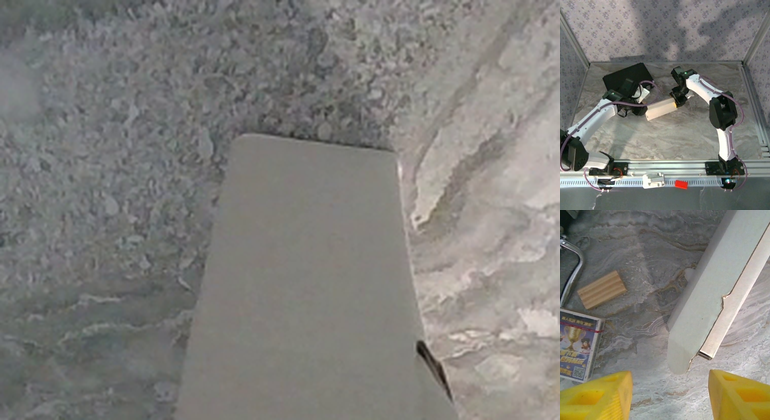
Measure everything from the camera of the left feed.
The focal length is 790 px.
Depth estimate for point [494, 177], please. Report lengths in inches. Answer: 5.3 inches
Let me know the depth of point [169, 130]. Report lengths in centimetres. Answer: 13.8 centimetres
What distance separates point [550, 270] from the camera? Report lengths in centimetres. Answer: 14.4 centimetres
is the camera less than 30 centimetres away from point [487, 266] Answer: yes
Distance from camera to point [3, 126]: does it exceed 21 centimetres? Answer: no
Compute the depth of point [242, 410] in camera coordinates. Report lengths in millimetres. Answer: 92 millimetres
